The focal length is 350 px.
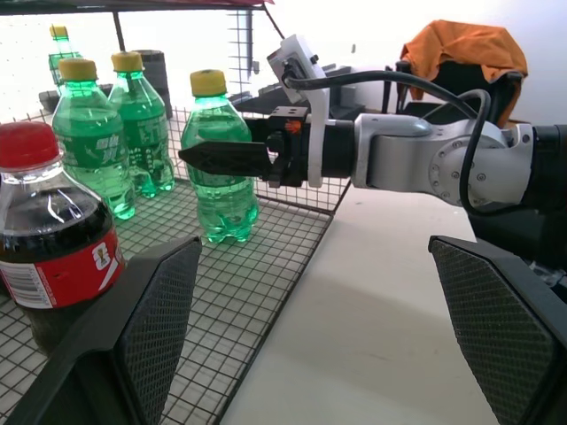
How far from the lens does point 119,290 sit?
69 millimetres

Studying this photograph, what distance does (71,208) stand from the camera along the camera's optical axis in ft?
0.610

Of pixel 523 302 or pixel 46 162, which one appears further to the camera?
pixel 46 162

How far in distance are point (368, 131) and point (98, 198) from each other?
0.623 feet

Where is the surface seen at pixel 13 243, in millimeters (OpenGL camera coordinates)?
(-136, -15, -174)

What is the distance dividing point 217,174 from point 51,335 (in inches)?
6.28

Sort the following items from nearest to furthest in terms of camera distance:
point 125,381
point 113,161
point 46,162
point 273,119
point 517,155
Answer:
point 125,381, point 46,162, point 517,155, point 273,119, point 113,161

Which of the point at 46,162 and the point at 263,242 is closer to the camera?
the point at 46,162

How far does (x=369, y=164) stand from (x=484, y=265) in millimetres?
203

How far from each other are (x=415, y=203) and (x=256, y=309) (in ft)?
0.848

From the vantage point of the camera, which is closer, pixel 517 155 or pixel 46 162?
pixel 46 162

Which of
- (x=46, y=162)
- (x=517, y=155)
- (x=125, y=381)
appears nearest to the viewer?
(x=125, y=381)

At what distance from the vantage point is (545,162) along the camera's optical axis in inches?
9.01

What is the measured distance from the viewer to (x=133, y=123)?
0.366 m

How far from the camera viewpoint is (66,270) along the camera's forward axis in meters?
0.185

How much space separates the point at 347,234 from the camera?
0.376 meters

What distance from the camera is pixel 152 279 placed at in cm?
7.2

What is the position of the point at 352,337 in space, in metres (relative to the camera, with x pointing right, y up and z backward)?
(0.052, -0.093, -0.260)

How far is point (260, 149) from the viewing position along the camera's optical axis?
0.267 metres

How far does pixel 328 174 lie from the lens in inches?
11.13

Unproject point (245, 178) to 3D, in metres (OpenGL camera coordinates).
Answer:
(-0.034, 0.032, -0.317)

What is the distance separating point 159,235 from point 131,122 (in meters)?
0.123

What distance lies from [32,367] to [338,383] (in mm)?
206
